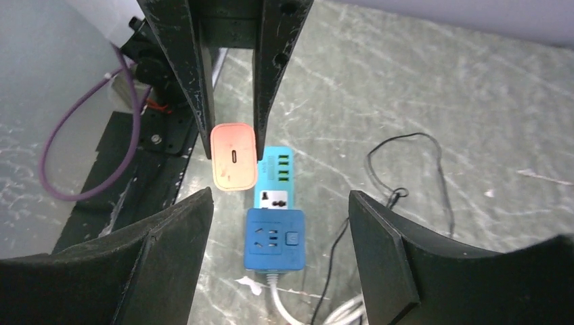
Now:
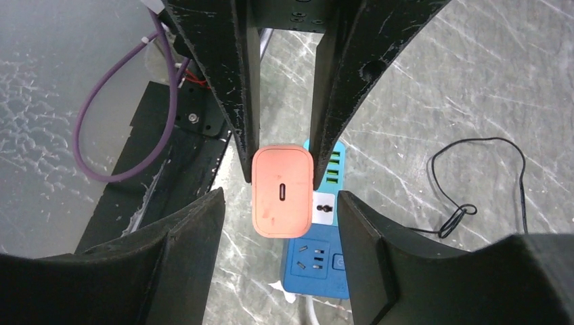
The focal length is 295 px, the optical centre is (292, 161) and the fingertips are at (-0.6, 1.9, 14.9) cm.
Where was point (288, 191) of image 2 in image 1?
[239, 155]
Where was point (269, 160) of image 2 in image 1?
[223, 134]
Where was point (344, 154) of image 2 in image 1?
[292, 158]
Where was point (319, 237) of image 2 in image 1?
[273, 220]
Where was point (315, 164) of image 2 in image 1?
[256, 135]
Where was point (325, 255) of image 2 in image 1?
[279, 234]
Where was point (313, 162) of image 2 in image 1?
[254, 132]
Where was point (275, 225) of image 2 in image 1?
[230, 180]
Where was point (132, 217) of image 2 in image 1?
[100, 233]
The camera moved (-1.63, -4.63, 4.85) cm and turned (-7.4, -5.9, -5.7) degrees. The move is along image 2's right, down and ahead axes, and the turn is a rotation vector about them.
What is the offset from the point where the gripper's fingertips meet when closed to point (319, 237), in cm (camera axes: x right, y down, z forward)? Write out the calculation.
In image 1: (273, 220)
Lens distortion: small
Corrected for the turn = (273, 220) rotated by (7.4, 5.9, 5.7) degrees = (300, 180)
Shift in y = 180 − 237 = -57 px
Pixels from centre = 180 − 161 = 19 px
Depth = (focal length × move down − pixels from centre × move ahead) / shift = (295 × (-4.63) − 19 × 4.85) / (-57) = (-1365.85 − 92.15) / (-57) = -1458 / (-57) = 25.6 cm
Right of the camera = (x − centre x) × depth / focal length = (319 − 292) × 25.6 / 295 = 2.3 cm
Down from the camera = (y − centre y) × depth / focal length = (237 − 161) × 25.6 / 295 = 6.6 cm
From the fingertips = (right, down, depth) − fingertips = (2.3, 6.6, 25.6) − (-0.6, 1.9, 14.9) = (2.9, 4.7, 10.7) cm
Is that point where the fingertips would close? no
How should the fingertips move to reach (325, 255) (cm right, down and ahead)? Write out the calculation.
In image 1: (279, 234)
Lens distortion: small
Corrected for the turn = (279, 234) rotated by (7.4, 5.9, 5.7) degrees = (304, 195)
Shift in y = 195 − 255 = -60 px
Pixels from centre = 195 − 161 = 34 px
Depth = (focal length × move down − pixels from centre × move ahead) / shift = (295 × (-4.63) − 34 × 4.85) / (-60) = (-1365.85 − 164.9) / (-60) = -1530.75 / (-60) = 25.5 cm
Right of the camera = (x − centre x) × depth / focal length = (325 − 292) × 25.5 / 295 = 2.9 cm
Down from the camera = (y − centre y) × depth / focal length = (255 − 161) × 25.5 / 295 = 8.1 cm
From the fingertips = (right, down, depth) − fingertips = (2.9, 8.1, 25.5) − (-0.6, 1.9, 14.9) = (3.5, 6.2, 10.6) cm
Is that point where the fingertips would close? no
